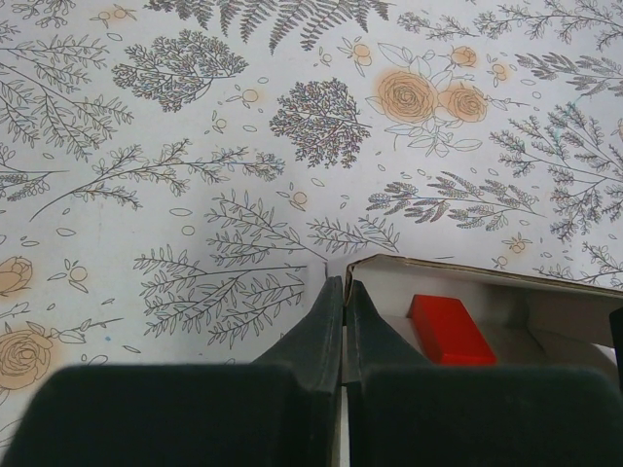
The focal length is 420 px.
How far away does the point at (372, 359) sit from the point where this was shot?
0.08 m

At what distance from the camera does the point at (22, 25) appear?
0.26 m

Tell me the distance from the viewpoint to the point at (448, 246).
0.24 m

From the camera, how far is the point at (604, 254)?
0.24 m

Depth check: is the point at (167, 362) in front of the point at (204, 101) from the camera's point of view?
yes

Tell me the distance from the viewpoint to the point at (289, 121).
0.25 m

